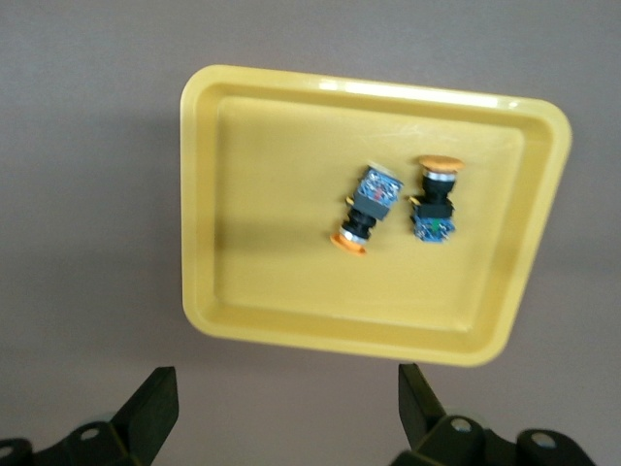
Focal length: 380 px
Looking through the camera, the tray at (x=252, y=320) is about 0.40 m away.
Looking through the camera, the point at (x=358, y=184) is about 0.34 m away.
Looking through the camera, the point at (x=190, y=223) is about 0.36 m away.
